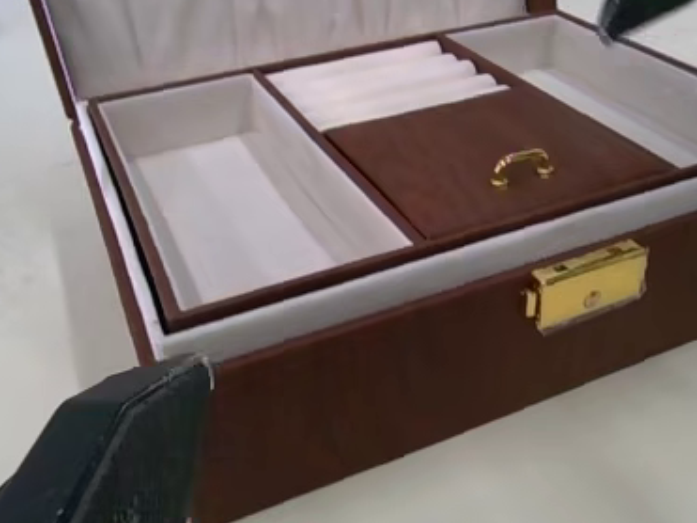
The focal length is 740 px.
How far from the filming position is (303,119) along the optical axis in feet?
0.85

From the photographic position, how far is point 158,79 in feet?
1.04

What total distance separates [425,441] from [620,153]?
103 millimetres

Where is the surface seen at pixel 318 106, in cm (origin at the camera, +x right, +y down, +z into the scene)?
(-1.0, -5.7, 28.0)

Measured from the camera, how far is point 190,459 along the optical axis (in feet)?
0.30

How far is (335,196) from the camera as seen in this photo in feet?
0.74

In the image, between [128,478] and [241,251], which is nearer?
[128,478]

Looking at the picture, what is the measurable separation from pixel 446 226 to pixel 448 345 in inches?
1.21

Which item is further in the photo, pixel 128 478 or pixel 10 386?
pixel 10 386

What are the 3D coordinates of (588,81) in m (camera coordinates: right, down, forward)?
(0.108, -0.081, 0.330)

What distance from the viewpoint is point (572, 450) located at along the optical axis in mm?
199

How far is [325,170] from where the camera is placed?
0.23m

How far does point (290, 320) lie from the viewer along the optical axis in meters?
0.17

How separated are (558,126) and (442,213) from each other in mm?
65

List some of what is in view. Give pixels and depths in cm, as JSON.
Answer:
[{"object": "seated tray", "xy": [442, 158], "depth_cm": 22.5}]

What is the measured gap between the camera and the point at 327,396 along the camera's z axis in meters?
0.18

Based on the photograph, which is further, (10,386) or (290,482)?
(10,386)

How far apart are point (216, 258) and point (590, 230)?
0.385 ft
